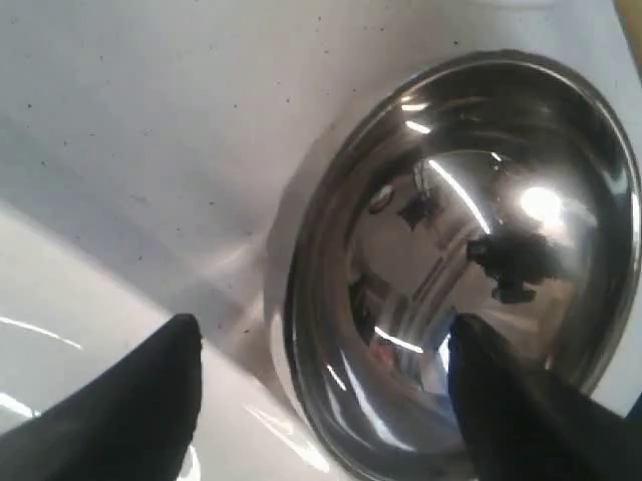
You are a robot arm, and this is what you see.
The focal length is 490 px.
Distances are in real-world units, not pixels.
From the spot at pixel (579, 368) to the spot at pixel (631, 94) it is 5.5 inches.
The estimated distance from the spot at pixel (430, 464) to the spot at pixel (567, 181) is 3.5 inches.
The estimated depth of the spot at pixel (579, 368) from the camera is 6.1 inches.
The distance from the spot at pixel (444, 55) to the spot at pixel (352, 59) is 1.5 inches.
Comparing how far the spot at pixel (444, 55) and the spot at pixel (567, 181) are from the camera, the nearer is the spot at pixel (567, 181).
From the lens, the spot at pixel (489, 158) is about 5.5 inches away.
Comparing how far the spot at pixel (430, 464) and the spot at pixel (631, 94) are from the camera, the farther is the spot at pixel (631, 94).
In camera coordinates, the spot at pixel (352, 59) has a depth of 6.6 inches.
